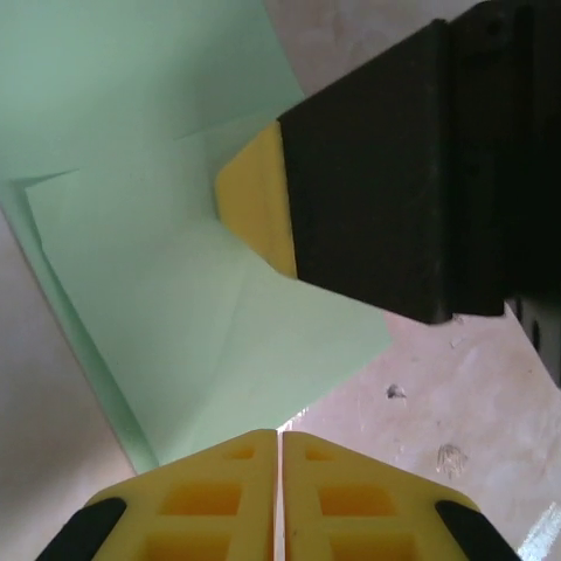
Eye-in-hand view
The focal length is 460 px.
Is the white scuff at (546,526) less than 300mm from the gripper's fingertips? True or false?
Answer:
true
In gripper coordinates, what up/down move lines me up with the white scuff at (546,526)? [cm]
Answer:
12cm down
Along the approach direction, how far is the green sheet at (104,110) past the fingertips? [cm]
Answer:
roughly 6cm
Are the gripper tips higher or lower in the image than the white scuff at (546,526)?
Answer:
higher
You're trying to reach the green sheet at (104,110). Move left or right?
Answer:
left
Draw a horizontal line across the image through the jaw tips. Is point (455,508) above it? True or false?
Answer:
false
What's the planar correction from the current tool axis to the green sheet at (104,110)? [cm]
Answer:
5cm to the left and 6cm up
